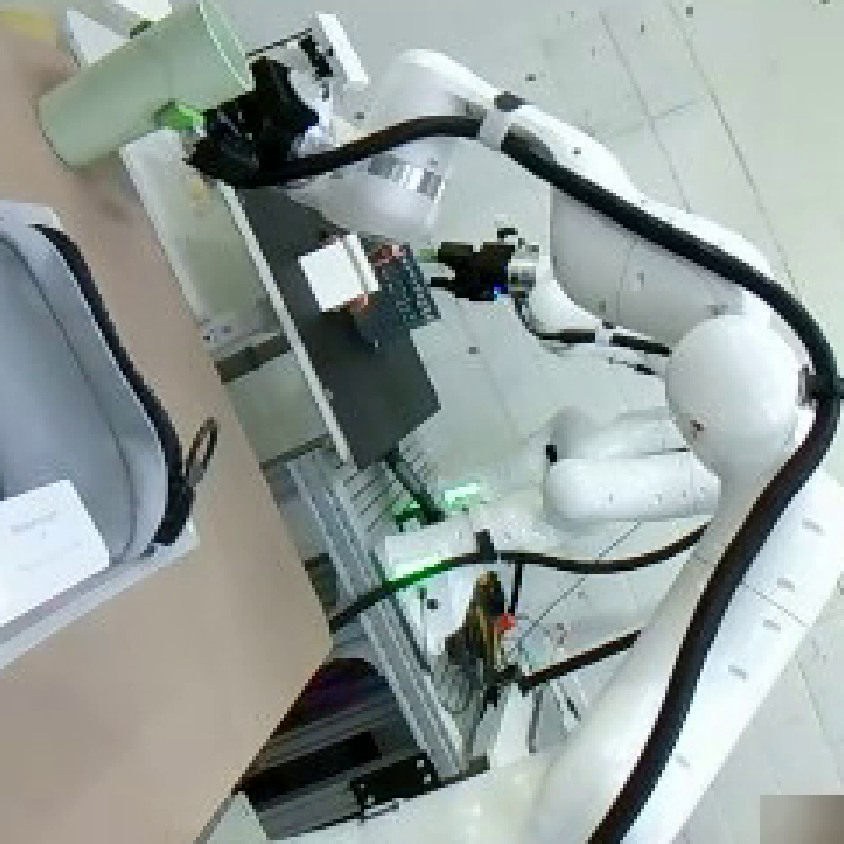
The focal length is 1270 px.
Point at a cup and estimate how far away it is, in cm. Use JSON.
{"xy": [176, 68], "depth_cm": 95.7}
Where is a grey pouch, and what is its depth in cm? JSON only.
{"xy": [36, 383], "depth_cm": 64.1}
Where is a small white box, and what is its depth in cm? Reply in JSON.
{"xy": [5, 558], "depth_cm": 51.3}
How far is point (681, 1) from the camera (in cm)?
313.2
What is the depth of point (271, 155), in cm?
107.5
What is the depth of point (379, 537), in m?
2.384
